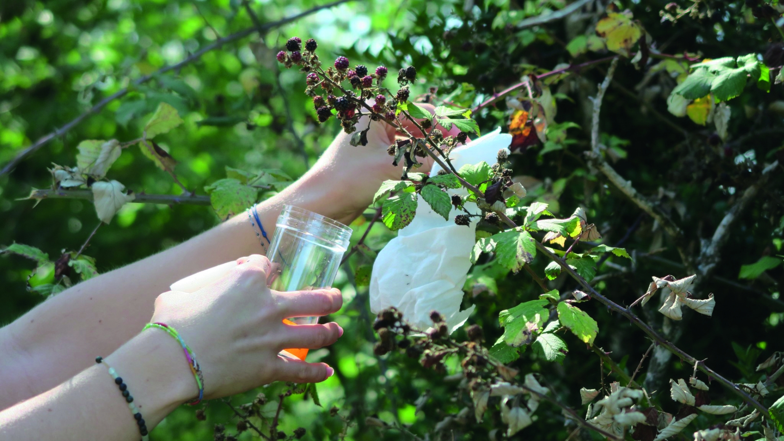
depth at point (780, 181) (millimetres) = 687
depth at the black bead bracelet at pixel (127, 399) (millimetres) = 492
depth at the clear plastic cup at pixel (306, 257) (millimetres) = 563
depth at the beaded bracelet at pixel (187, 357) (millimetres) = 496
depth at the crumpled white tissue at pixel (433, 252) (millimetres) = 574
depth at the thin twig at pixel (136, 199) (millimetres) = 740
